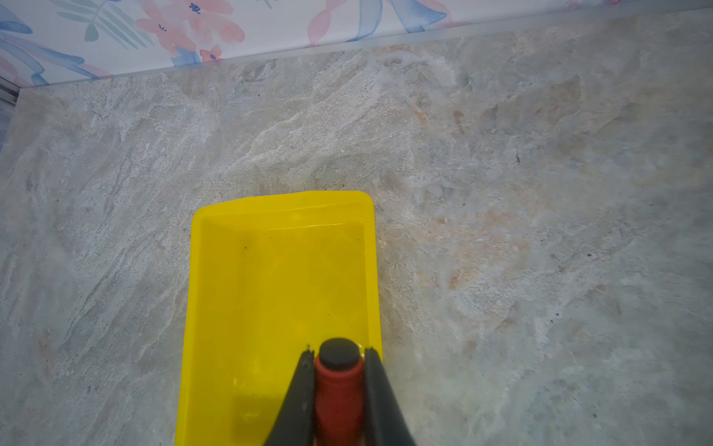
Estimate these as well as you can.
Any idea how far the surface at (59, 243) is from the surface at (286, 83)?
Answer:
40.1 centimetres
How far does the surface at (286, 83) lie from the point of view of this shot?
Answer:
35.8 centimetres
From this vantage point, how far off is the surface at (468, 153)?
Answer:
28.8 centimetres
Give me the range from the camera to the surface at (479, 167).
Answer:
28.3 centimetres
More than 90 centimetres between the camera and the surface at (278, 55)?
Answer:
no
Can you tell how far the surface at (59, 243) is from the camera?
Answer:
37.0 centimetres
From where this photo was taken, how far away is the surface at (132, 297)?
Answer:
33.1 centimetres
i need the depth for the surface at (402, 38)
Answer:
34.3 centimetres
